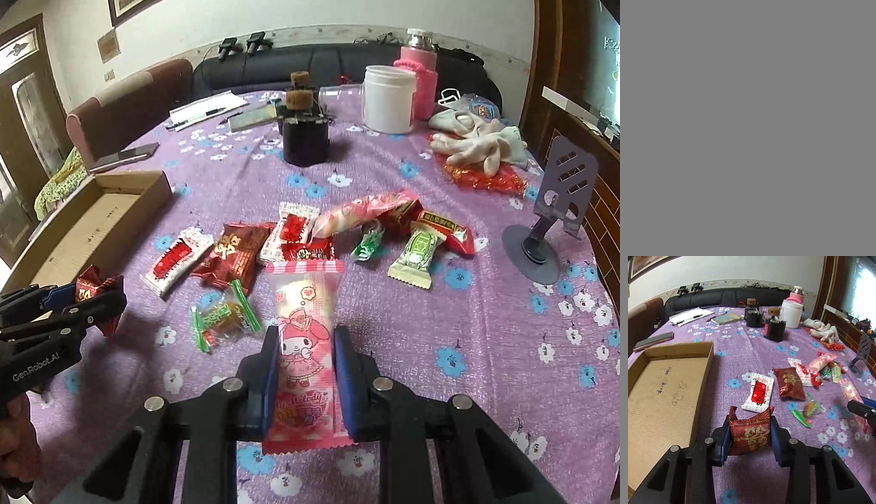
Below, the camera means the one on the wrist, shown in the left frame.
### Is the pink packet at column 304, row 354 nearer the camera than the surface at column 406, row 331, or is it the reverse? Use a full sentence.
In the comparison between the pink packet at column 304, row 354 and the surface at column 406, row 331, the closer to the camera is the pink packet at column 304, row 354.

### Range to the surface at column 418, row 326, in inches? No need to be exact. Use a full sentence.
Relative to the camera, the surface at column 418, row 326 sits at a depth of 7 in.

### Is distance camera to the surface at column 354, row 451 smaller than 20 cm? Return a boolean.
true

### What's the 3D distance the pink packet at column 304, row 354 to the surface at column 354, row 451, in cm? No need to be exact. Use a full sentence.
A string stretched from the pink packet at column 304, row 354 to the surface at column 354, row 451 would measure 8 cm.

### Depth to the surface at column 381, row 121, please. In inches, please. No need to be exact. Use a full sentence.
The distance from the camera to the surface at column 381, row 121 is 15 in.

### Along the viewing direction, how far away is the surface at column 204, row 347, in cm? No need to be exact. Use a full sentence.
The surface at column 204, row 347 has a depth from the camera of 16 cm.

